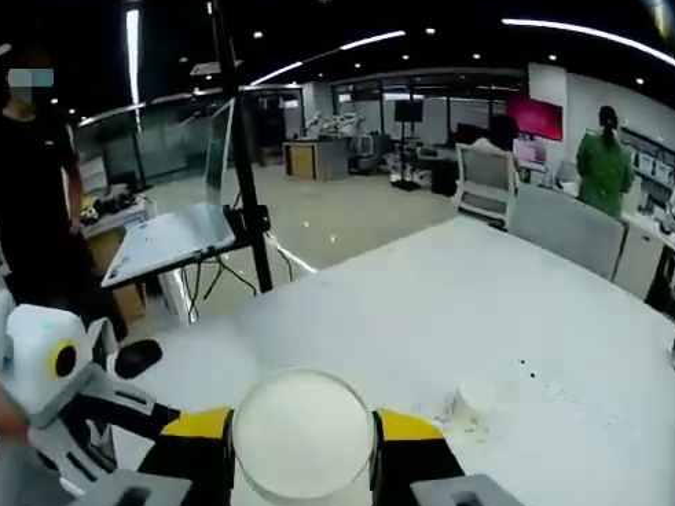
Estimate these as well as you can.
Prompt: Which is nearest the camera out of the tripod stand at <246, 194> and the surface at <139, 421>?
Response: surface at <139, 421>

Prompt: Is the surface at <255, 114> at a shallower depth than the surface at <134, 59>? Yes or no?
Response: no

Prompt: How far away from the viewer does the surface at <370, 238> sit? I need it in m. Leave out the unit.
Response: 2.62

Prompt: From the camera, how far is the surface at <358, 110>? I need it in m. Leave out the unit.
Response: 5.49

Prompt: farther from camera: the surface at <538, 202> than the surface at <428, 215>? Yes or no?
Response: no

